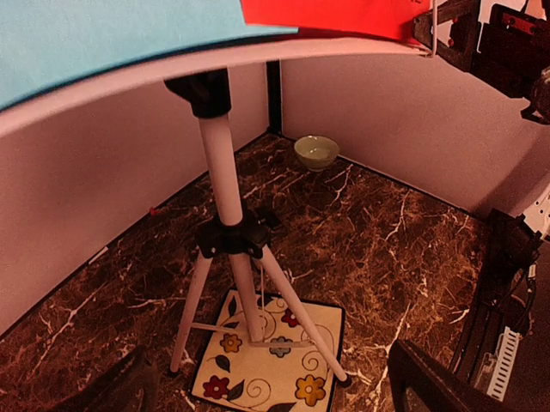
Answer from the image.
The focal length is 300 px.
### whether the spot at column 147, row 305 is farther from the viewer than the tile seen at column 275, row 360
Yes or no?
yes

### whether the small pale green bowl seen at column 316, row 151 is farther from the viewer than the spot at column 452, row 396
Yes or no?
yes

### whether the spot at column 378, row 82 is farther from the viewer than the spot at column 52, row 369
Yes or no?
yes

